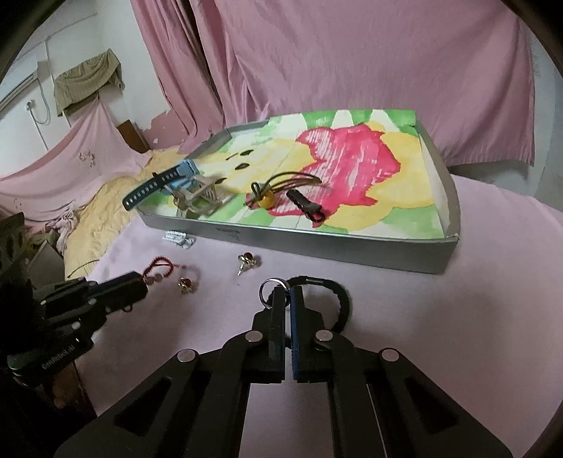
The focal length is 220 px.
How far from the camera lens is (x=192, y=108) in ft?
4.472

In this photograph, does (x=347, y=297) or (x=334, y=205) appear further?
(x=334, y=205)

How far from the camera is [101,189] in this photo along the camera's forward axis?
1.422m

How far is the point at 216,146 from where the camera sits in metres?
0.364

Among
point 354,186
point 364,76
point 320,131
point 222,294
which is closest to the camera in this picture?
point 222,294

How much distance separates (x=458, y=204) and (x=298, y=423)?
0.171 metres

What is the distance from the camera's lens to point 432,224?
139 millimetres

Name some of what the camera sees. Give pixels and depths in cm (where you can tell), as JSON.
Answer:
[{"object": "grey tray", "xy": [317, 243], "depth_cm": 14.0}, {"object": "black bracelet", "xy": [327, 284]}]

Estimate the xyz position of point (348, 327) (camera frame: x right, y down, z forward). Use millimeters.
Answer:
(40, 54, 120)

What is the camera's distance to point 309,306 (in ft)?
0.448

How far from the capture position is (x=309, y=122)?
30.7cm

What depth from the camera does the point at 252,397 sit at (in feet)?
0.335

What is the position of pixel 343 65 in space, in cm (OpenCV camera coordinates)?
(24.0, -68.7, 63.8)

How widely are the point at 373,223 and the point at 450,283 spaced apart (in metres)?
0.079

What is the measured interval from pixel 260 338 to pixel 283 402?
5.9 centimetres

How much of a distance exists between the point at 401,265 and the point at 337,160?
0.166m

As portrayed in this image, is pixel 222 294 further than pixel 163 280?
No

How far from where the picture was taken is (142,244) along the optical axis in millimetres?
236
